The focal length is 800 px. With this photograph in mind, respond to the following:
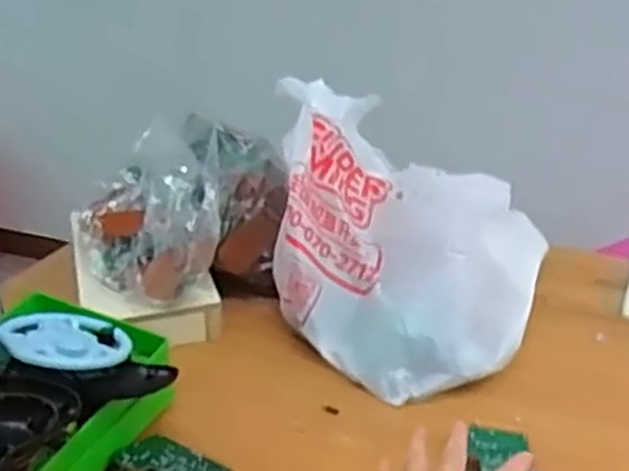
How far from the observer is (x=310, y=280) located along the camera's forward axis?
754mm

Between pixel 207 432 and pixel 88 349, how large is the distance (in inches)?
4.82

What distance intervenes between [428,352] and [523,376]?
134mm

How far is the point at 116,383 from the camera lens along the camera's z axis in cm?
61.5

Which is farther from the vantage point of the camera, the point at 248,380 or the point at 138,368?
the point at 248,380

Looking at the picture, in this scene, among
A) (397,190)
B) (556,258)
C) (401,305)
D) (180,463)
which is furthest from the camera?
(556,258)

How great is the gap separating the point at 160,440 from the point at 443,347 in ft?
0.841

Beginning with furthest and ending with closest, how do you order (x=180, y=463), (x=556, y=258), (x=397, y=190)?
(x=556, y=258)
(x=397, y=190)
(x=180, y=463)

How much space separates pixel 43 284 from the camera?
90.2cm

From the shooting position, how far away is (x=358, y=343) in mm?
734

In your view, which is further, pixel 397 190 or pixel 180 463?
pixel 397 190

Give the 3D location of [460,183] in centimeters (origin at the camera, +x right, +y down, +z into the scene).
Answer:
(15.1, -5.3, 82.5)

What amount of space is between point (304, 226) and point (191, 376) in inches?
6.99

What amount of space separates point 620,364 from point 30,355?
54.7 centimetres

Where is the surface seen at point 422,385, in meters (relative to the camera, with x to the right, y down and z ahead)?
(0.095, 0.132, 0.698)

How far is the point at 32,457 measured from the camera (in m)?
0.562

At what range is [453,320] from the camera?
715 mm

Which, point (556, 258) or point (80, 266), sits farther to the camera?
point (556, 258)

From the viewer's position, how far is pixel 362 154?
87.6cm

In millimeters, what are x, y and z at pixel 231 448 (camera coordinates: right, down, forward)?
(-67, 174, 645)

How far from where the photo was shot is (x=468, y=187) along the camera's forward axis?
82.4 cm

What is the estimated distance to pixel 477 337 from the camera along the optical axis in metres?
0.709

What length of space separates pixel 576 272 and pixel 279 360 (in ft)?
1.228
